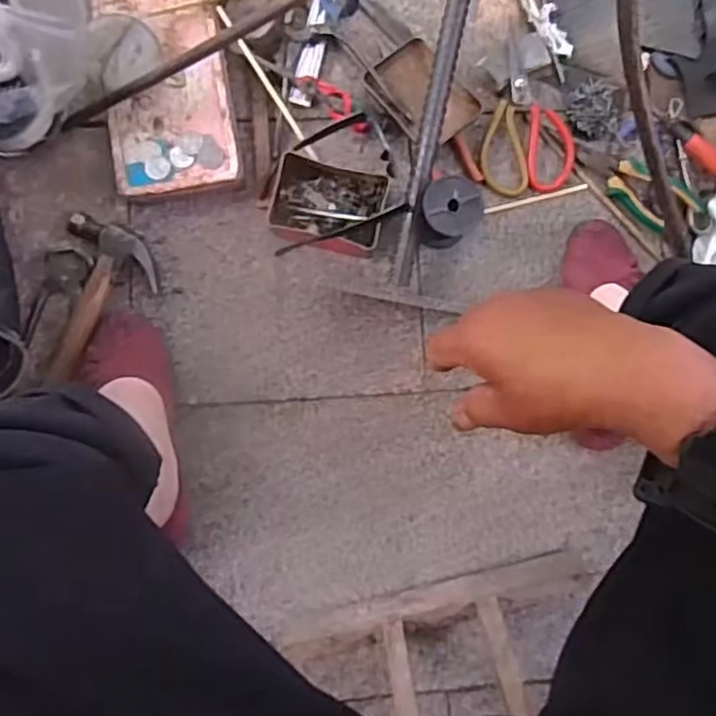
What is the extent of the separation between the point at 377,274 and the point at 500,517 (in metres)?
0.285

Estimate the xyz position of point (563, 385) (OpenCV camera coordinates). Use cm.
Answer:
(9.3, 1.1, 31.1)

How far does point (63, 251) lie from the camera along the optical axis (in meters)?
0.719

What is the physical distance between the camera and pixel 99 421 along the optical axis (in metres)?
0.489

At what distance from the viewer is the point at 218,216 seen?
0.725 m

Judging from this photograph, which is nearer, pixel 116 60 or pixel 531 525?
pixel 116 60

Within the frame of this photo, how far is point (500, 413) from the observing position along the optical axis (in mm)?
347

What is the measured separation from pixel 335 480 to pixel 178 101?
413 millimetres

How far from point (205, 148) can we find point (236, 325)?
0.598 feet

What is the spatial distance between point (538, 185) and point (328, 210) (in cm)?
22.9

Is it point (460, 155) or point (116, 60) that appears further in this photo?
point (460, 155)

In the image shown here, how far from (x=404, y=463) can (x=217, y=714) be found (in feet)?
1.316

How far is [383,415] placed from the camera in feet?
2.407

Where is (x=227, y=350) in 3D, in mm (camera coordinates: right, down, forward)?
(-133, -11, 731)

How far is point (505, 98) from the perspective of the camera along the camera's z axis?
2.345 feet

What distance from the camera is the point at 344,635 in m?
0.706

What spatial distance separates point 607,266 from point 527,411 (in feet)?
1.404

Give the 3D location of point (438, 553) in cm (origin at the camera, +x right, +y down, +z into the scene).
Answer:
(8.6, 19.8, 73.8)

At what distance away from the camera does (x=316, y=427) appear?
733 millimetres

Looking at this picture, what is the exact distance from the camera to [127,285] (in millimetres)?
721

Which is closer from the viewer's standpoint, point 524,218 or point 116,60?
point 116,60
